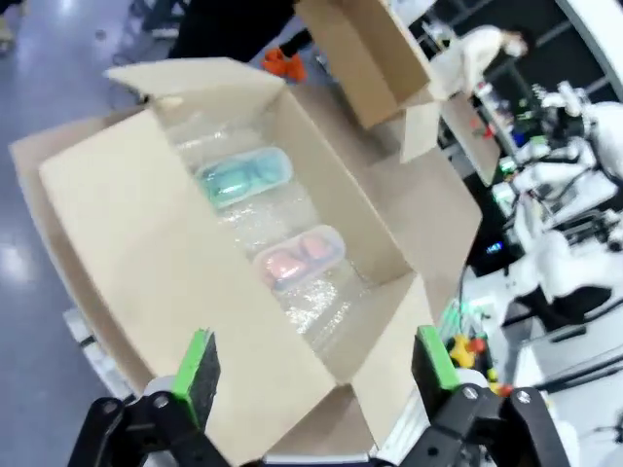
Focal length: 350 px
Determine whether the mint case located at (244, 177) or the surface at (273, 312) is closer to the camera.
the surface at (273, 312)
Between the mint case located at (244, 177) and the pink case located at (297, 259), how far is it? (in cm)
13.5cm
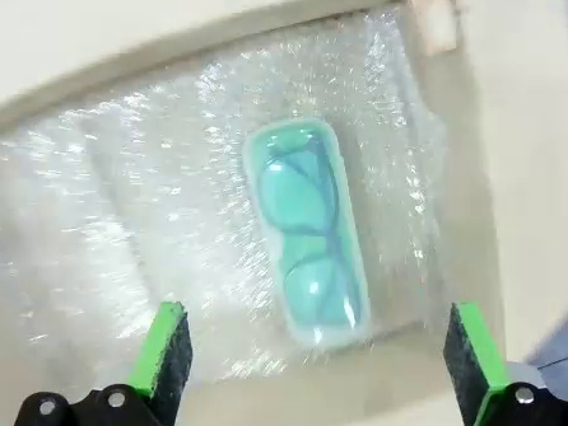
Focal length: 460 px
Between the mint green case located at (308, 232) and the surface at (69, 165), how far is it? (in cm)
17.3cm
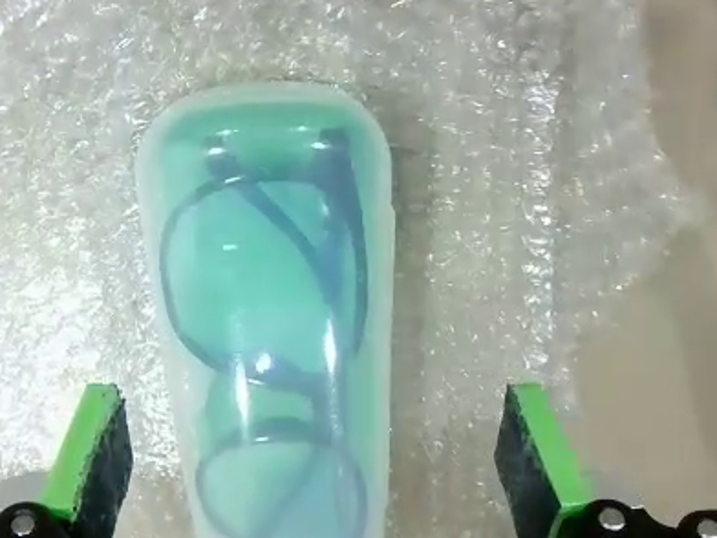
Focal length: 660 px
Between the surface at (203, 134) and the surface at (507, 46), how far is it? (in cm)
8.0cm
